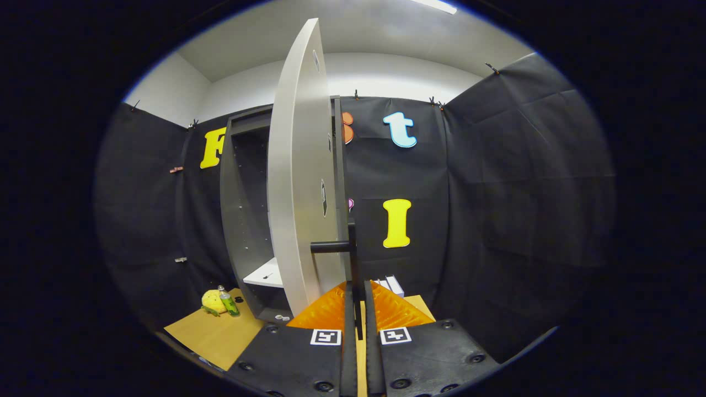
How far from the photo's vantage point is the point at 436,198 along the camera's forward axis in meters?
1.02

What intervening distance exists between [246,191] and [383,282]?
675 mm

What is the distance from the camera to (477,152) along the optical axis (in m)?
0.77

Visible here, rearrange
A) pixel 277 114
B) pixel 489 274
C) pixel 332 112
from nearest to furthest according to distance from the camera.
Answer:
1. pixel 277 114
2. pixel 332 112
3. pixel 489 274

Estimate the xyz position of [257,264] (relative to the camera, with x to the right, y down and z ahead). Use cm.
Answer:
(-39.8, 26.7, 60.4)

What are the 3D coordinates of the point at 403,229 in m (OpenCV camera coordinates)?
(0.264, 0.158, 1.013)

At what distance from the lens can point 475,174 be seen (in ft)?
2.67

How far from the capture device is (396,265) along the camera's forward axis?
1024 mm

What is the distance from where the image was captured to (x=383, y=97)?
3.176 ft

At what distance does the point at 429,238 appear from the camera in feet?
3.38

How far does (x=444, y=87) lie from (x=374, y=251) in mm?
1463

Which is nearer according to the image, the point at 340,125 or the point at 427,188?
the point at 340,125

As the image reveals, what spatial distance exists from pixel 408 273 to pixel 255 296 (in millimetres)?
880

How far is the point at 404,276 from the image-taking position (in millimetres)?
1033

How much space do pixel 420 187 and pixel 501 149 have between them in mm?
537

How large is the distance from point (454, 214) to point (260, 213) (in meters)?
1.05

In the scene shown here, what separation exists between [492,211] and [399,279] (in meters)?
0.71

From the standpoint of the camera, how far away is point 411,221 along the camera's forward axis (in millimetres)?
1014

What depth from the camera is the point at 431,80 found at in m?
0.97

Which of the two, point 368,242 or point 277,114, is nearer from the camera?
point 277,114

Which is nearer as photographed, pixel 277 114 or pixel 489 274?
pixel 277 114

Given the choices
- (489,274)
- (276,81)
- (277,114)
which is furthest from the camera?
(276,81)

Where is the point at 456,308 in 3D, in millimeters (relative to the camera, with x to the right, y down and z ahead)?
(652, 774, 867)
